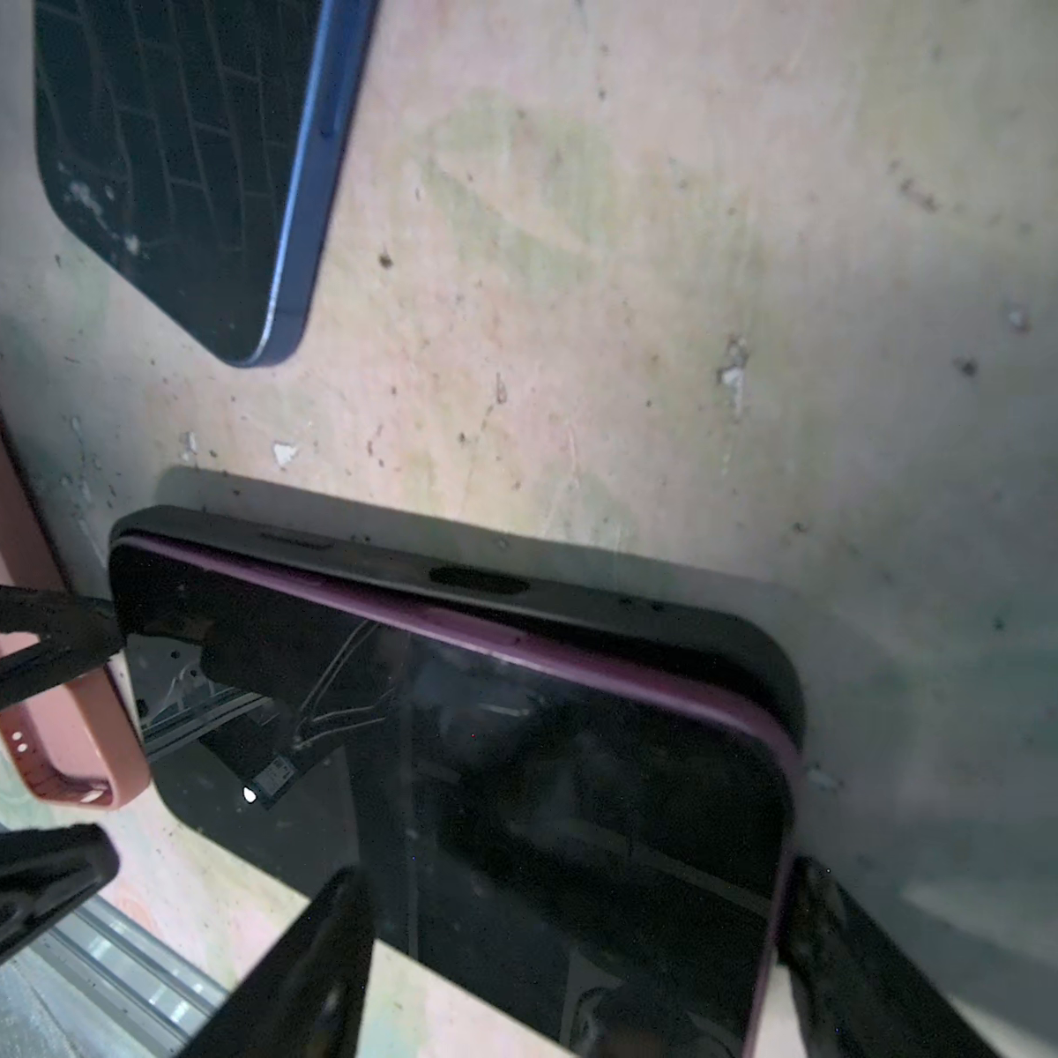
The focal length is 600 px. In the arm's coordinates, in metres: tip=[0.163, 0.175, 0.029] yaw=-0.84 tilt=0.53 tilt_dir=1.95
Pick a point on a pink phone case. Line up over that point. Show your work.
Pink phone case: at (634, 681)
Where the gripper would land: (568, 884)
Offset right in the picture ≈ 0.010 m
Offset up in the picture ≈ 0.037 m
Picture right, in the arm's axes = (cos(yaw), sin(yaw)) = (cos(-0.84), sin(-0.84)) = (0.667, -0.745)
Picture up, in the arm's axes = (-sin(yaw), cos(yaw)) = (0.745, 0.667)
Move = offset right × picture right + offset up × picture up = 0.010 × (0.667, -0.745) + 0.037 × (0.745, 0.667) = (0.034, 0.017) m
Target = tip + move = (0.163, 0.175) + (0.034, 0.017) = (0.197, 0.192) m
Length of the move = √(0.034² + 0.017²) = 0.038 m
Lined up before the move (within 0.02 m)? 0.038 ≥ 0.02, so no
